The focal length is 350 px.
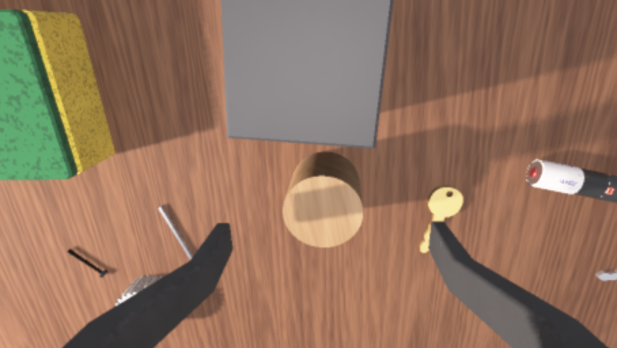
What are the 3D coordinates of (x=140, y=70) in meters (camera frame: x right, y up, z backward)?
(-0.086, 0.053, -0.185)

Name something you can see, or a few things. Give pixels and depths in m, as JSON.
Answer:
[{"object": "bolt", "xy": [91, 265], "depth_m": 0.233}, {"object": "block", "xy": [305, 56], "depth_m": 0.120}, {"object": "key", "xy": [442, 207], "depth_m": 0.194}, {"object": "battery", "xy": [580, 181], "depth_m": 0.171}, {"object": "cylinder", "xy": [324, 200], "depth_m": 0.164}]

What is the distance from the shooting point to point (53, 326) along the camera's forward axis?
0.261m

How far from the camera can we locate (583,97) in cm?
16.9

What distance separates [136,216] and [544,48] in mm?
241

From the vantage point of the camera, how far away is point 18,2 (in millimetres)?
178

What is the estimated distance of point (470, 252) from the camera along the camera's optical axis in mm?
208

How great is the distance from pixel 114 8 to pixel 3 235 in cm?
16.7

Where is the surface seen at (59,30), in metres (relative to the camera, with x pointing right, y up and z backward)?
(-0.112, 0.065, -0.164)

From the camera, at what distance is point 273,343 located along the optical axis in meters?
0.249

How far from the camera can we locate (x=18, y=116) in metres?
0.161

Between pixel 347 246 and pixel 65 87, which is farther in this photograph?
pixel 347 246

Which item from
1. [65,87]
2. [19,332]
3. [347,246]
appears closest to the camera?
[65,87]

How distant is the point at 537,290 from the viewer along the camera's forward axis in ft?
0.701

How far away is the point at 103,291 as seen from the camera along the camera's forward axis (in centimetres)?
24.4

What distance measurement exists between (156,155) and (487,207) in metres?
0.191

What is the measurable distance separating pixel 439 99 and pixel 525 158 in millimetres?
58
